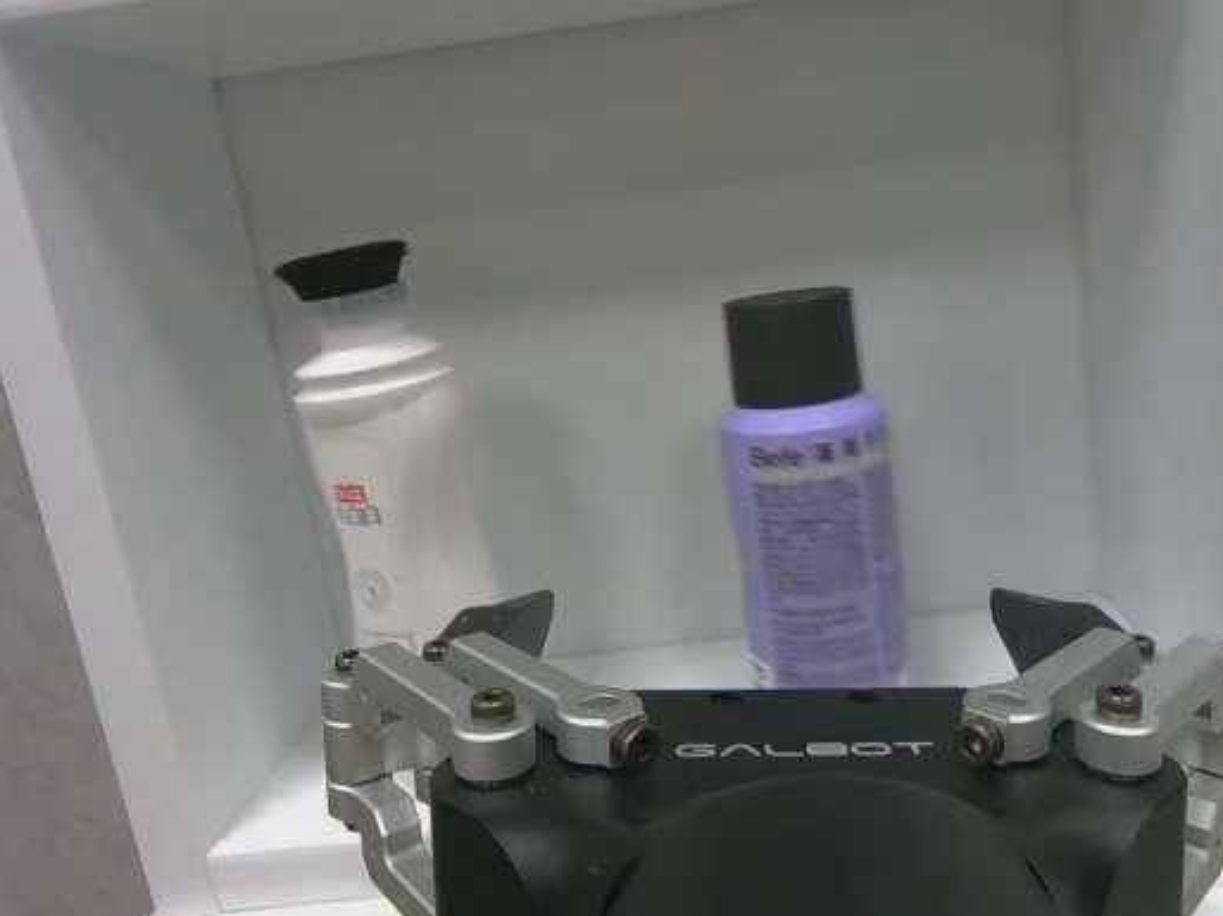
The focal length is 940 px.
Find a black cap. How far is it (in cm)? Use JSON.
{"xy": [791, 350], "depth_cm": 23.3}
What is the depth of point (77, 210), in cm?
21.7
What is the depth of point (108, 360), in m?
0.220
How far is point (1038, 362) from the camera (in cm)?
30.5
